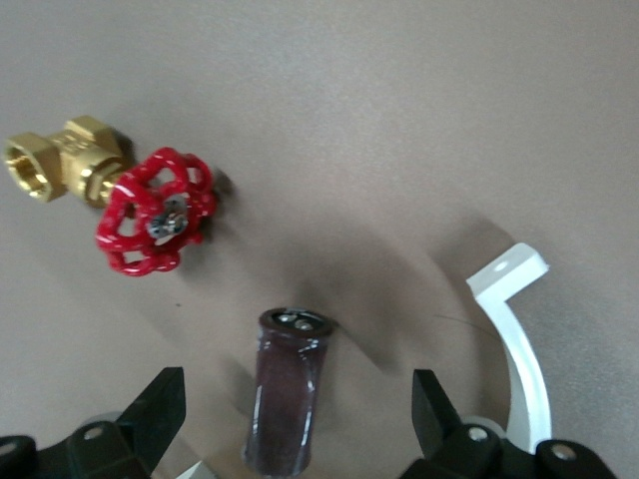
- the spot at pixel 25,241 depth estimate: 0.190 metres
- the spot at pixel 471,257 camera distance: 0.154 metres
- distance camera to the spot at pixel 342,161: 0.158 metres
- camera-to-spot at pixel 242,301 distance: 0.173 metres
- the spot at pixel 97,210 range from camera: 0.181 metres
